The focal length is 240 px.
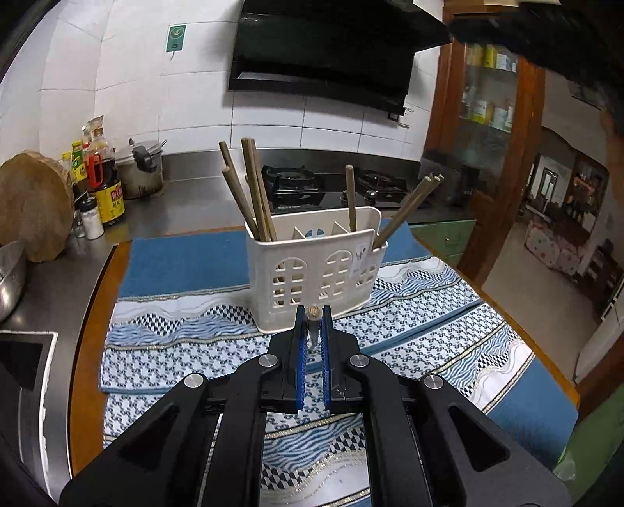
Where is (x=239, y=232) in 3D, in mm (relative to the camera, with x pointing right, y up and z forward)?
(-162, 42, 498)

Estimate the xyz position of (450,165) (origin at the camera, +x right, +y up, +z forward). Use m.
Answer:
(0.650, 0.415, 0.970)

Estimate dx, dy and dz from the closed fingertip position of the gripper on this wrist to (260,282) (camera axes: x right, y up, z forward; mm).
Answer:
(-61, 0, 135)

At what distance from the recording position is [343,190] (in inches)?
38.24

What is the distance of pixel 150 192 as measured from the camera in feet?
2.31

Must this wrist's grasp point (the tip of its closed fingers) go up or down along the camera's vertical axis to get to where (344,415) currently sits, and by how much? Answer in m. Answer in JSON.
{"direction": "down", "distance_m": 0.148}

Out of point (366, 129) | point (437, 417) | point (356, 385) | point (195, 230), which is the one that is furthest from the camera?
point (366, 129)

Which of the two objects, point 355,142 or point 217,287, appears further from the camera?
point 355,142

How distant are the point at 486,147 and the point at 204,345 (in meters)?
1.51

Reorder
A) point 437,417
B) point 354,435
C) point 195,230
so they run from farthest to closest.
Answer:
point 195,230
point 354,435
point 437,417

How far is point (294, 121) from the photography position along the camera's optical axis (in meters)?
0.98

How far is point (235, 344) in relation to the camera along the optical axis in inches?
11.20

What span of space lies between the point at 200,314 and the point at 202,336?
4.2 centimetres

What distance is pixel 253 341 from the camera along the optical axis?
29.4 centimetres

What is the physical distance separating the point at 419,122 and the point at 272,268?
1451mm

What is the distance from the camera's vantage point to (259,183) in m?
0.20

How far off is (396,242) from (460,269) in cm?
96.3

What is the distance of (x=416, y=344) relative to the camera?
0.32 m

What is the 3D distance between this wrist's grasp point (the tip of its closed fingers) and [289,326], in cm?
20.2

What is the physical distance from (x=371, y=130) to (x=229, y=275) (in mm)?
1123

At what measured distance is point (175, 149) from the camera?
2.724 ft

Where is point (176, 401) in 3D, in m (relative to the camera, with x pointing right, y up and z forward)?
(-0.041, -0.044, 0.053)

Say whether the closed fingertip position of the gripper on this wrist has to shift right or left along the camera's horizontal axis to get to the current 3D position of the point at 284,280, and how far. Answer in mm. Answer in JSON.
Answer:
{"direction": "left", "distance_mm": 34}

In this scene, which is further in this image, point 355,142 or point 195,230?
point 355,142

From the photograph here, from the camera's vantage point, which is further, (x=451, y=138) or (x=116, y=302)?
(x=451, y=138)

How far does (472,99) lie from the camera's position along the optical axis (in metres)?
0.98

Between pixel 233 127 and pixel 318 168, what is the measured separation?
46.1 cm
